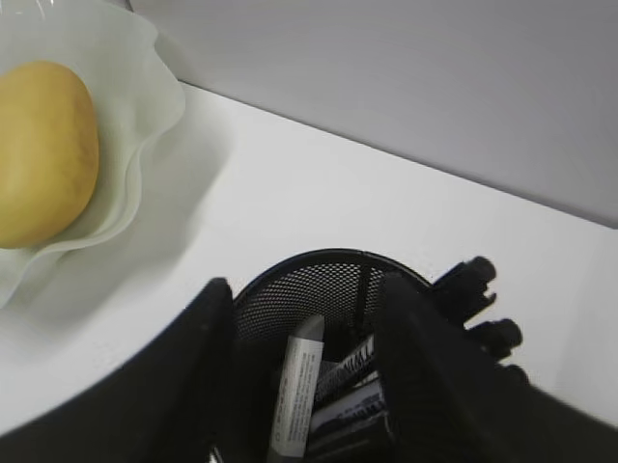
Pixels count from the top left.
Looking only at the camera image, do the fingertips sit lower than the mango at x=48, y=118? Yes
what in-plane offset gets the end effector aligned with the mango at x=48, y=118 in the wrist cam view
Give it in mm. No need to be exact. Left 132 mm; up 15 mm
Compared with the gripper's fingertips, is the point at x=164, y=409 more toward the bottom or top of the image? Bottom
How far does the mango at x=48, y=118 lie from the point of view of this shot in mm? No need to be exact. Approximately 251 mm
